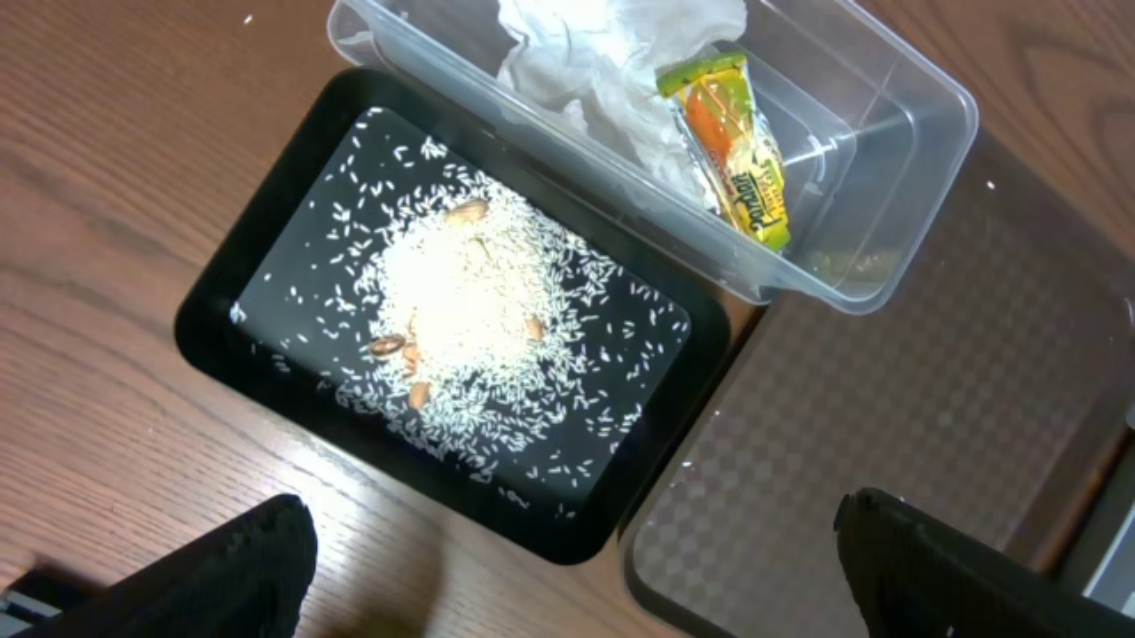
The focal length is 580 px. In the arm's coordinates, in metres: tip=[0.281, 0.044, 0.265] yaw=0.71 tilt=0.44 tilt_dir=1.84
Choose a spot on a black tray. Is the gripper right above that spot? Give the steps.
Black tray: at (561, 537)
Where the gripper would land: (483, 349)
Error right in the picture ≈ 0.050 m
Error up in the picture ≈ -0.122 m
Picture right, in the arm's axes = (cos(yaw), sin(yaw)) = (cos(0.71), sin(0.71)) = (0.758, 0.652)
Picture up, in the arm's axes = (-sin(yaw), cos(yaw)) = (-0.652, 0.758)
Move = error right * picture right + error up * picture up = 0.050 * (0.758, 0.652) + (-0.122) * (-0.652, 0.758) = (0.117, -0.060) m
Target = tip + move = (0.281, 0.044) + (0.117, -0.060) = (0.398, -0.016) m
Distance to move = sqrt(0.117^2 + (-0.060)^2) = 0.131 m
Lined up (within 0.02 m)? 0.131 >= 0.02, so no
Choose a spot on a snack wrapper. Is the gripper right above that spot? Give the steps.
Snack wrapper: at (706, 89)
Where the gripper would land: (483, 349)
Error right in the picture ≈ 0.123 m
Error up in the picture ≈ 0.154 m
Picture right, in the arm's axes = (cos(yaw), sin(yaw)) = (cos(0.71), sin(0.71)) = (0.758, 0.652)
Picture up, in the arm's axes = (-sin(yaw), cos(yaw)) = (-0.652, 0.758)
Move = error right * picture right + error up * picture up = 0.123 * (0.758, 0.652) + 0.154 * (-0.652, 0.758) = (-0.007, 0.197) m
Target = tip + move = (0.281, 0.044) + (-0.007, 0.197) = (0.274, 0.241) m
Distance to move = sqrt((-0.007)^2 + 0.197^2) = 0.197 m
Lined up (within 0.02 m)? 0.197 >= 0.02, so no
